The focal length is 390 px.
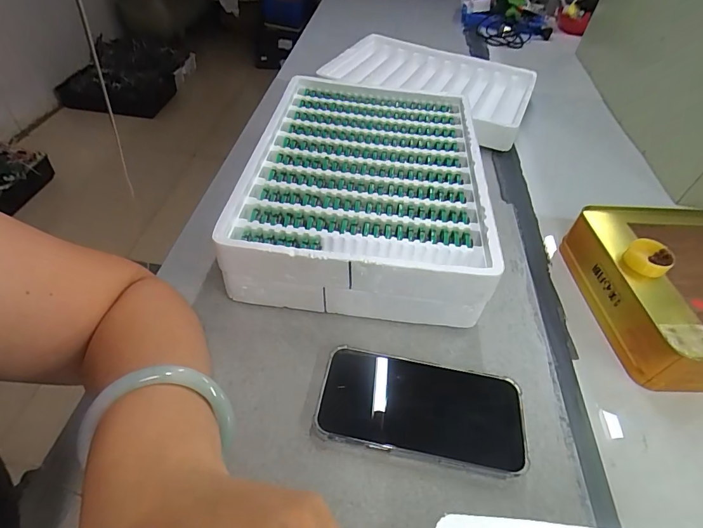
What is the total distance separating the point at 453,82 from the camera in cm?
72.7

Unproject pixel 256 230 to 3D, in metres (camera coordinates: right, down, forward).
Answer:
(-0.086, -0.031, 0.356)

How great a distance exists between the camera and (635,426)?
334 millimetres

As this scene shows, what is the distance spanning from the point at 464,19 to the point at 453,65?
1.448 feet

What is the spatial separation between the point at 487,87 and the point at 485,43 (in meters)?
0.357

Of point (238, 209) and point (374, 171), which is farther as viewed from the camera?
point (374, 171)

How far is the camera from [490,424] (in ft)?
1.015

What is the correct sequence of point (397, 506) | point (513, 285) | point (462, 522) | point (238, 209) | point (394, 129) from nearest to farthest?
point (462, 522)
point (397, 506)
point (238, 209)
point (513, 285)
point (394, 129)

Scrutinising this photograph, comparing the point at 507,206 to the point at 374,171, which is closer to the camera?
the point at 374,171

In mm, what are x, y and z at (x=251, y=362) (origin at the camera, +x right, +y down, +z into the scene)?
(-87, 86, 343)

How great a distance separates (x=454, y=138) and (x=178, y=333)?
1.310 feet

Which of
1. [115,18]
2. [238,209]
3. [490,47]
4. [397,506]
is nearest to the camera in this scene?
[397,506]

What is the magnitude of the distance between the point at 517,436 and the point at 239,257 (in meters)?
0.263

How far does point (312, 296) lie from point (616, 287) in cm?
30.0

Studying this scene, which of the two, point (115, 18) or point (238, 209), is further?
point (115, 18)

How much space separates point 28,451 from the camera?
286mm

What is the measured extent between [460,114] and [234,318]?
0.403 metres

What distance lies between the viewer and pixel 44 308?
0.215 meters

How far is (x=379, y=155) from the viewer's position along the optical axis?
1.504ft

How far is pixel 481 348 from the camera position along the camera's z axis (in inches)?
14.85

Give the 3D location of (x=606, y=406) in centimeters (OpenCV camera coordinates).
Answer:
(22.3, 12.5, 34.5)

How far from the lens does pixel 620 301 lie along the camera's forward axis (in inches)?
15.11

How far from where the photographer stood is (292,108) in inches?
20.32
